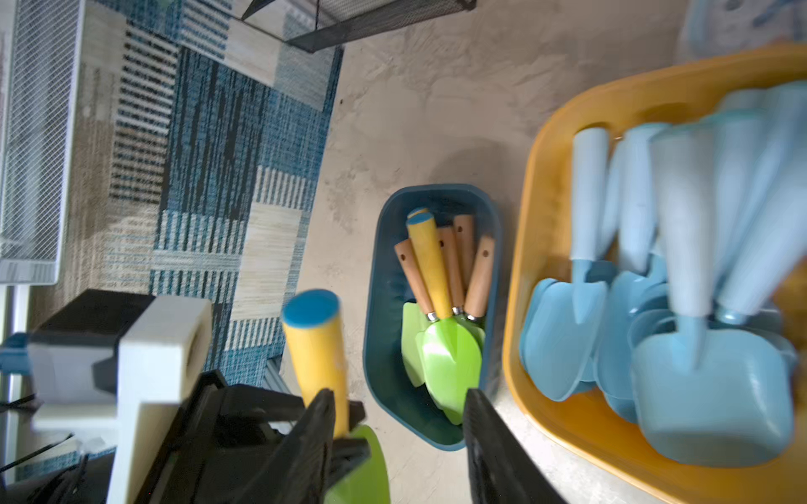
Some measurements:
> How far is the yellow plastic bin at pixel (x=676, y=93) from where the fingertips are?
[A] 39.4 centimetres
[B] 16.5 centimetres
[C] 25.5 centimetres
[D] 60.9 centimetres
C
> gripper to the dark teal plastic bin at pixel (x=449, y=200): go left or go right?
[A] right
[B] left
A
> How far in front of the tool tip does the dark teal plastic bin at pixel (x=449, y=200) sit along the gripper's pointing direction, ignoring sideways offset?
[A] 61.9 centimetres
[B] 39.3 centimetres
[C] 25.0 centimetres
C
